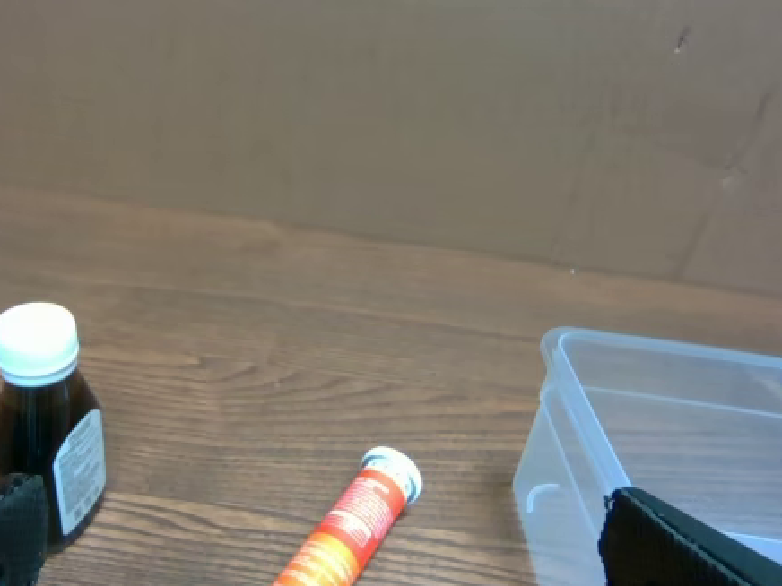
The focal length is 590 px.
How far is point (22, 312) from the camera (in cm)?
22.3
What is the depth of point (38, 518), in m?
0.093
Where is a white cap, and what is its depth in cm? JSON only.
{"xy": [36, 330], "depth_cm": 21.6}
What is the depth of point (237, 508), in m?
0.294
